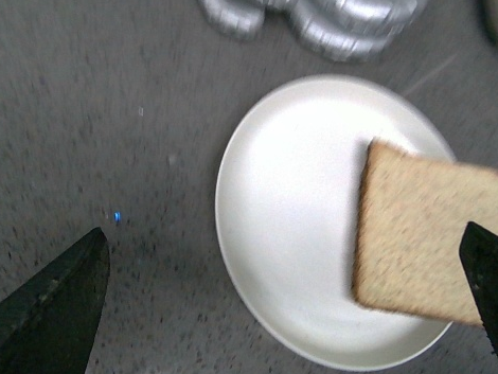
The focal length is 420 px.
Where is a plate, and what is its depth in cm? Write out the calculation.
Location: (288, 180)
Edges: (328, 366), (338, 77)
Apparent span = √((338 - 328)² + (366 - 77)²) = 289 px
Physical span ≈ 19.0 cm
Depth = focal length × physical span / apparent span = 420 × 19.0 / 289 = 27.6 cm
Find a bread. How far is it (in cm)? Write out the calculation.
Location: (418, 201)
Edges: (445, 319), (470, 165)
Apparent span = √((470 - 445)² + (319 - 165)²) = 156 px
Physical span ≈ 10.7 cm
Depth = focal length × physical span / apparent span = 420 × 10.7 / 156 = 28.8 cm
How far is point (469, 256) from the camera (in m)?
0.098
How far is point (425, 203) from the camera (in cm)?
28.7
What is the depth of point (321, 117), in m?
0.307
